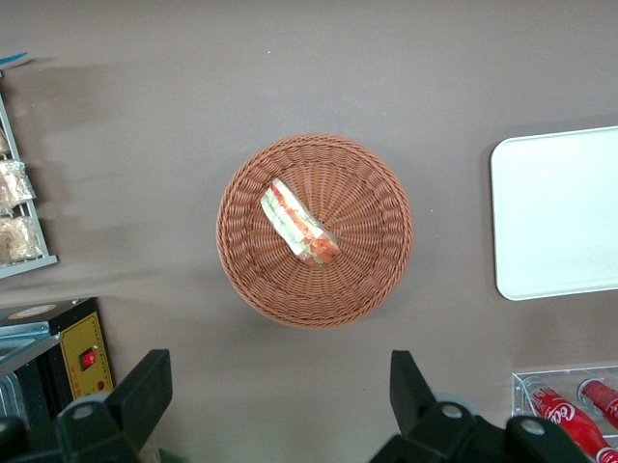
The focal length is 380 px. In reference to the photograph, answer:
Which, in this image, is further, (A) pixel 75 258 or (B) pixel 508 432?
(A) pixel 75 258

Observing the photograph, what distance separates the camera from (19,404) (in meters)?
0.490

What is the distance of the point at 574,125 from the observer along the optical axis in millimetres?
592

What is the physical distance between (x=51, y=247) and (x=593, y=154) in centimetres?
89.8

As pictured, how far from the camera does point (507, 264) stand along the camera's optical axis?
0.619 metres

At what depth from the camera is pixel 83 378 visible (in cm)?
56.7

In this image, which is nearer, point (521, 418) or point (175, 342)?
point (521, 418)

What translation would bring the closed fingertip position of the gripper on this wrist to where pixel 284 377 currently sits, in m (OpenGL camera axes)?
(-0.035, -0.193, -0.487)

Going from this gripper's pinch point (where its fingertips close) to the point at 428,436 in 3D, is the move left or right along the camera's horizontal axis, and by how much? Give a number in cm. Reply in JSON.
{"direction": "right", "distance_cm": 4.1}

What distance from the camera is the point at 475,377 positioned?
0.649 m

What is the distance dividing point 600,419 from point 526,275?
0.262 m

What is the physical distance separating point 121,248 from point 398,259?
1.483 ft

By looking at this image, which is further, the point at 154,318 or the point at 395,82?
the point at 154,318

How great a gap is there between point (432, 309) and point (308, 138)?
0.349 m

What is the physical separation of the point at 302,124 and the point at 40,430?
1.785ft

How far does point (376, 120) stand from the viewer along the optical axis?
1.942ft

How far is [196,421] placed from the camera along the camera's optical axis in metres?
0.662

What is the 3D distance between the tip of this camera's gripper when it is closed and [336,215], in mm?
447

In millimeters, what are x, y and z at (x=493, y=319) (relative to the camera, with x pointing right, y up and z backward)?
(310, -142, -635)

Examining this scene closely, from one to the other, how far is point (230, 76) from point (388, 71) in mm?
248

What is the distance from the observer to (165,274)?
0.627m

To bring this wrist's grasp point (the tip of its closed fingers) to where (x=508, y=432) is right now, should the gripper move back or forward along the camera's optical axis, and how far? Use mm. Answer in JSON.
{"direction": "back", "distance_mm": 67}

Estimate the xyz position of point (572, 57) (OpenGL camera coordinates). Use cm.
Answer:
(40.4, 27.8, -57.8)

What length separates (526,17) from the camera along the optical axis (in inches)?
22.48

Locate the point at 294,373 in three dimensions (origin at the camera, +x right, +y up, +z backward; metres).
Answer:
(-0.029, -0.239, -0.650)
